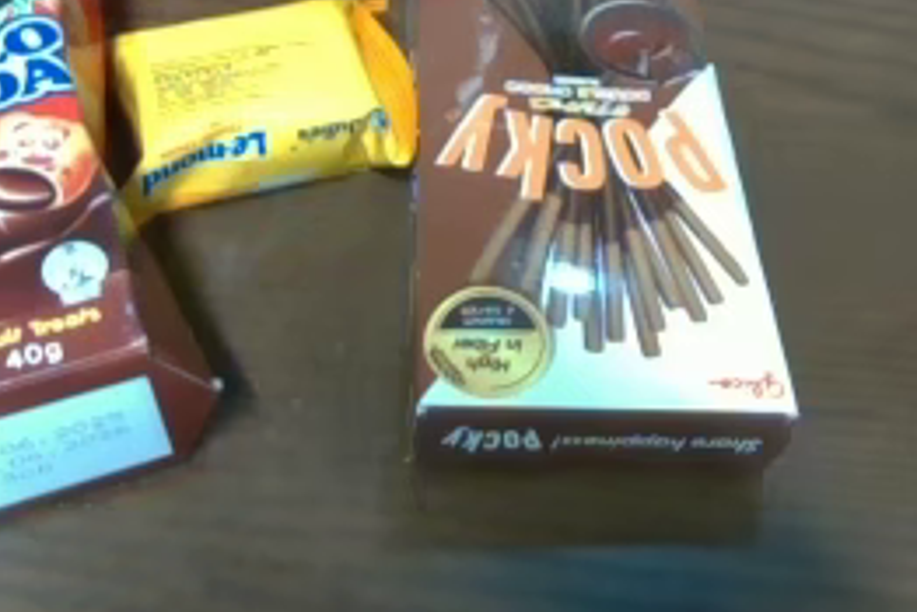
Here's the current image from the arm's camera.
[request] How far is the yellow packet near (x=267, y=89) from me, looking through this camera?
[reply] Approximately 26.6 centimeters.
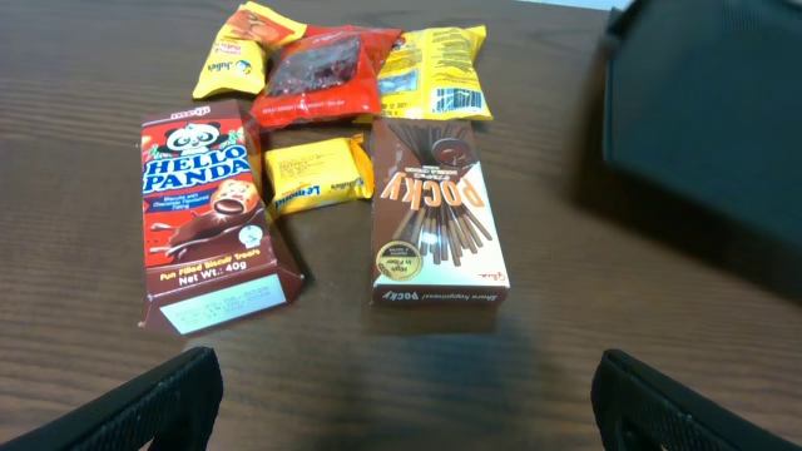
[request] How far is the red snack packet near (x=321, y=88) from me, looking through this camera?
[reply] Approximately 30.8 centimeters.
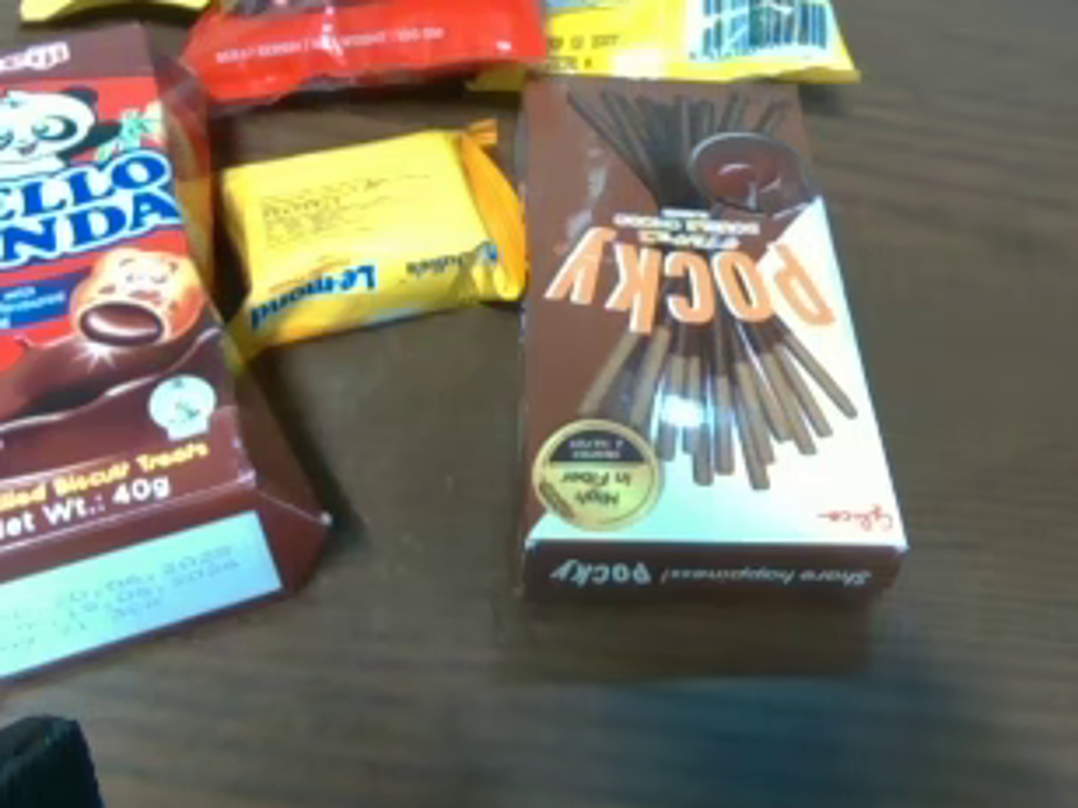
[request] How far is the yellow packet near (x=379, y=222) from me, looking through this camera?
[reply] Approximately 26.6 centimeters.
